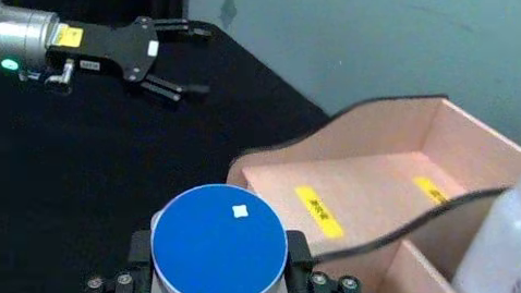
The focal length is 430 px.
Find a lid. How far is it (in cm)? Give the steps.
Location: (219, 239)
Edge pixels: (152, 245), (287, 245)
Size in pixels = 287 - 152 = 135 px
Actual size ~ 4.5 cm
Distance from the camera = focal length * actual size / size in pixels = 430 * 4.5 / 135 = 14.3 cm
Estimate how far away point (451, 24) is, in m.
0.421
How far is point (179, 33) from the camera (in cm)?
43.6
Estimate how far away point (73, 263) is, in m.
0.347
